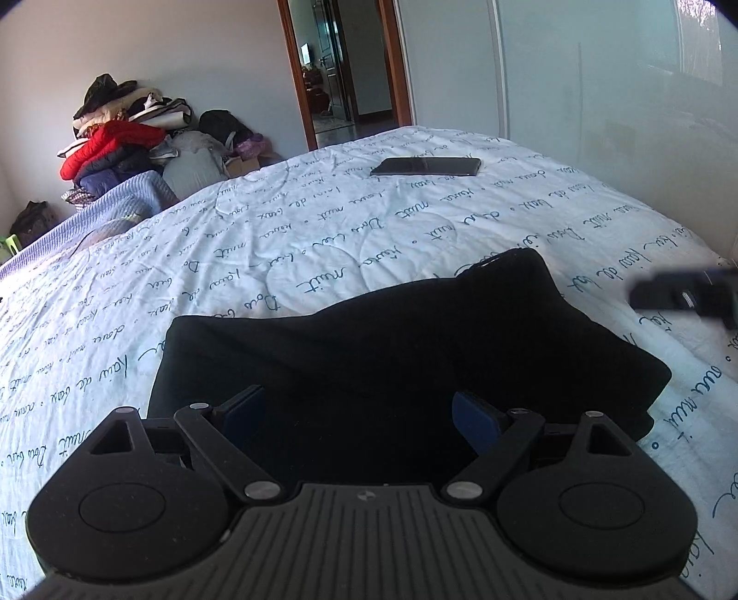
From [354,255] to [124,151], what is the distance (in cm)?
184.8

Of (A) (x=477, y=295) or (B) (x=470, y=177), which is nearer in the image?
(A) (x=477, y=295)

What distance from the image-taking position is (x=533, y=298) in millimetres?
185

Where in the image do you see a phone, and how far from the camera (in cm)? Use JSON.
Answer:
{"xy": [426, 166], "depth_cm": 45.2}

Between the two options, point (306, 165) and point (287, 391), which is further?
point (306, 165)

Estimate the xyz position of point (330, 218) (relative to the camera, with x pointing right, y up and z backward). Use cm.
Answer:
(-3.9, 10.0, -37.3)

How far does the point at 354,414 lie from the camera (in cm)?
14.8

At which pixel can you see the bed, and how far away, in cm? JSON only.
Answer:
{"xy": [322, 221], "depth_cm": 37.1}

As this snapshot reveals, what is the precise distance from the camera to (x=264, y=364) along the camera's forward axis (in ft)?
0.565

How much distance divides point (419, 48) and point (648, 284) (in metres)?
1.355

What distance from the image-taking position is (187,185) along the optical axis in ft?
5.450

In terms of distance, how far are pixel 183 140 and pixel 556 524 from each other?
227.2 cm

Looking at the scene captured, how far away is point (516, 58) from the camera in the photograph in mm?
652

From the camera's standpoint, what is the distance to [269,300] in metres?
0.279

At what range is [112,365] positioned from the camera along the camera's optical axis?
24.4 centimetres

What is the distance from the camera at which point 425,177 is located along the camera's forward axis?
419 mm

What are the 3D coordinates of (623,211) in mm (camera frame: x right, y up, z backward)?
(280, 104, -284)

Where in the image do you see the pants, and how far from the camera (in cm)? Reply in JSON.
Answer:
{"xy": [392, 350], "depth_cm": 17.3}

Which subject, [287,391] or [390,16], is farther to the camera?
[390,16]

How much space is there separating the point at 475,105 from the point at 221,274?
1.000 m
